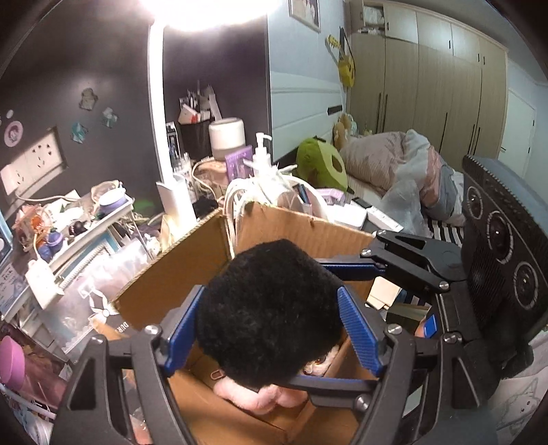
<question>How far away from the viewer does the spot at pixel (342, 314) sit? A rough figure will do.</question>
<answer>10 cm</answer>
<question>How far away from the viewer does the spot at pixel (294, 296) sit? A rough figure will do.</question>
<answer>10 cm</answer>
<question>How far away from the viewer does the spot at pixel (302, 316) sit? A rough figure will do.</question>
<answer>10 cm</answer>
